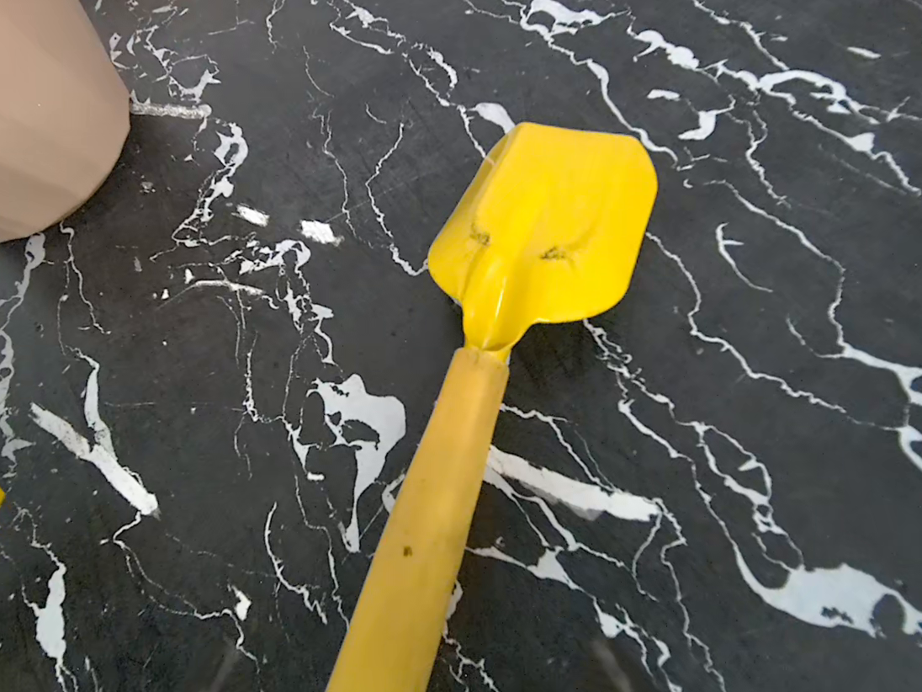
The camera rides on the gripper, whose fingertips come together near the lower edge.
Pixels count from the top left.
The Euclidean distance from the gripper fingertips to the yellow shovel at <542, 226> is 0.126 m.
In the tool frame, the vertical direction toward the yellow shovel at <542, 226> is up.
